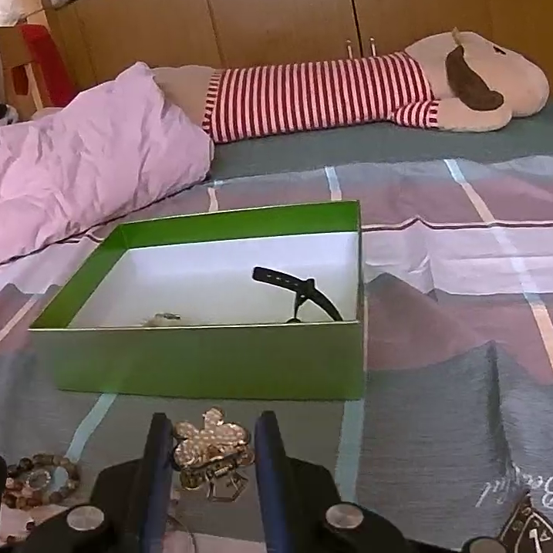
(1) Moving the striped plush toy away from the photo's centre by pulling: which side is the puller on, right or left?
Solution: right
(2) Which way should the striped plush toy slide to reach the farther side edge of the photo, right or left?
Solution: left
